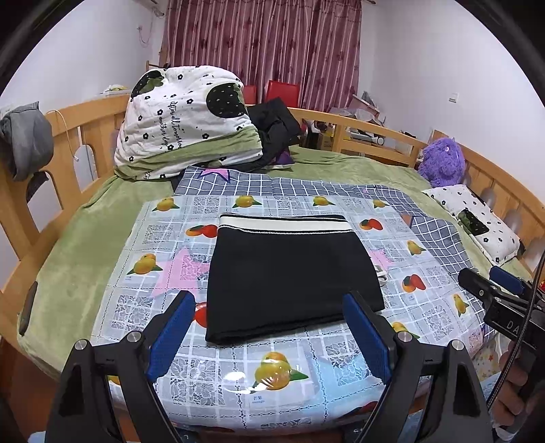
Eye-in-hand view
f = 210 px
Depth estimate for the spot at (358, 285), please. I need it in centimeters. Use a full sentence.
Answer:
Along the camera's viewing axis, the spot at (358, 285) is 36.6cm out.
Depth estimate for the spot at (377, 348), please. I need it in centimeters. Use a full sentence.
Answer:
Along the camera's viewing axis, the spot at (377, 348) is 7.0cm out.
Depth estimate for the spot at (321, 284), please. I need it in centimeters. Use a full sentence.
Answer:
Along the camera's viewing axis, the spot at (321, 284) is 36.2cm out.
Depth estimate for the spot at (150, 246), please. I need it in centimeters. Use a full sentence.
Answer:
Along the camera's viewing axis, the spot at (150, 246) is 44.4cm out.
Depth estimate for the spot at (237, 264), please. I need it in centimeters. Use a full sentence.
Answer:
Along the camera's viewing axis, the spot at (237, 264) is 38.8cm out.
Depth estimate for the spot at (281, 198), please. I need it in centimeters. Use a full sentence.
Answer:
Along the camera's viewing axis, the spot at (281, 198) is 64.0cm out.
